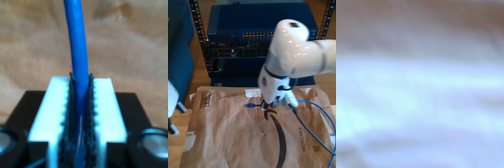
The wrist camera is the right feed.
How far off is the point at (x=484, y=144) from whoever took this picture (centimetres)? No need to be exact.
Somewhere near 32 centimetres.

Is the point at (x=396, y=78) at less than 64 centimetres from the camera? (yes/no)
yes

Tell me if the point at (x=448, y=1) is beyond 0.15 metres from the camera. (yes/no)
yes

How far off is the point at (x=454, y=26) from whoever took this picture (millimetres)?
That's 275 millimetres.

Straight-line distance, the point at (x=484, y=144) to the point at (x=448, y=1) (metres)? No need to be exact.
Estimated: 0.10 metres.

